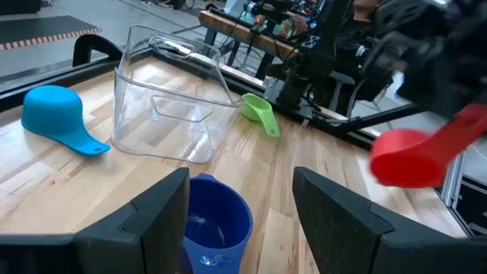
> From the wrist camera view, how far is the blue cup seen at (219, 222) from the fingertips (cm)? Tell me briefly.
The separation between the fingertips and the blue cup seen at (219, 222) measures 18.7 cm.
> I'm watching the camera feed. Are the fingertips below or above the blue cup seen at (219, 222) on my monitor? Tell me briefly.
The fingertips appear above the blue cup seen at (219, 222) in the photo.
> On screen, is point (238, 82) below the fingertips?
No.
